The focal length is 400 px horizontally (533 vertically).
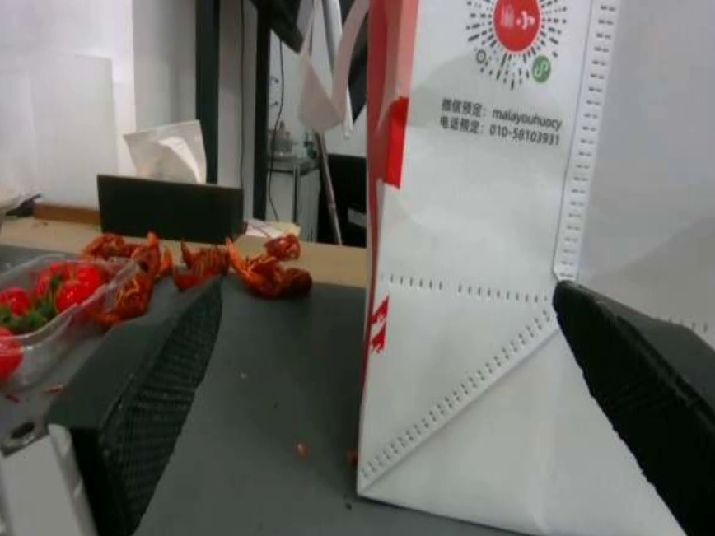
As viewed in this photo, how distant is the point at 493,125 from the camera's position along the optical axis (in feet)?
0.58

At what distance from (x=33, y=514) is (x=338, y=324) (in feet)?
1.25

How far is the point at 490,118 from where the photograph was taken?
17.8 cm

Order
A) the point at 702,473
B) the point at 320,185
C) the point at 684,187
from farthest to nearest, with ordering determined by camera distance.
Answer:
the point at 320,185 → the point at 684,187 → the point at 702,473

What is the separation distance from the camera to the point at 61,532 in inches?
2.34

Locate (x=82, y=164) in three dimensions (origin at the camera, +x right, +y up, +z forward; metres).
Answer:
(-0.517, 0.147, 0.744)

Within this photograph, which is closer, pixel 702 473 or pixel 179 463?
pixel 702 473

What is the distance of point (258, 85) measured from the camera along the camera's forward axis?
49.66 inches

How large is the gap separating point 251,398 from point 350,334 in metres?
0.14

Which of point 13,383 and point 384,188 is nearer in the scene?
point 384,188

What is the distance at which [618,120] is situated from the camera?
0.559 feet

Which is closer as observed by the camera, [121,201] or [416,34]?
[416,34]

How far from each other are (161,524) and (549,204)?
21.9cm

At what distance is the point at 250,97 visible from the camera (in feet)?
3.95

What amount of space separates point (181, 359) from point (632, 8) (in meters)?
0.20

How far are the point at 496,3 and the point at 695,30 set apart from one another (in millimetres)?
77

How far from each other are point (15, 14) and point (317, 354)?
2.684 feet

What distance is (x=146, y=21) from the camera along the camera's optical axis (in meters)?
0.78

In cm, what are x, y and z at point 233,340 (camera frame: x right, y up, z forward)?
(-11.8, -5.2, 38.0)

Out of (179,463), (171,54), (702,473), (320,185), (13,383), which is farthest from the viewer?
(320,185)

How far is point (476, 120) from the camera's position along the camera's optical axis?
0.18 meters

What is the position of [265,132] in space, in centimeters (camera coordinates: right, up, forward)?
(-31.3, 34.5, 136.7)

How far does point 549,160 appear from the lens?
17.7 cm
